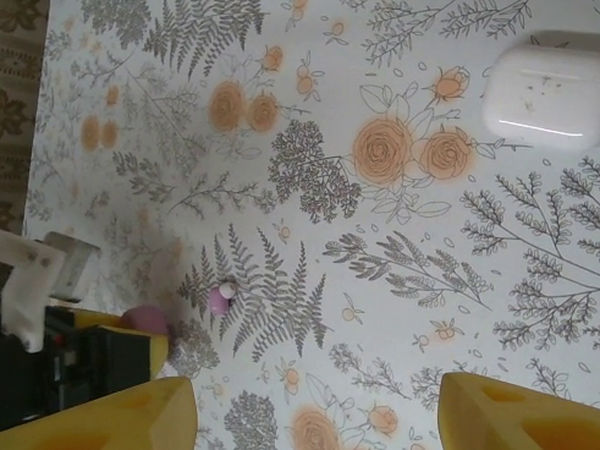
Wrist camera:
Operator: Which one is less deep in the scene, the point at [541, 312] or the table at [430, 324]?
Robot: The point at [541, 312] sits closer.
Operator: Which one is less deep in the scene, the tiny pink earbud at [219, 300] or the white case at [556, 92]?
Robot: The white case sits closer.
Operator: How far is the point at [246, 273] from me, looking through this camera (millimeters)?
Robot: 362mm from the camera.
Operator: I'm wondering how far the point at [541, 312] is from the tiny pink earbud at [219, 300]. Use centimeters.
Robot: Best guess: 22.6cm.
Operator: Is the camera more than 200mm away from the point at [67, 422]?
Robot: no
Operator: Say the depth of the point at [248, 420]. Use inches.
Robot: Depth: 14.2in.
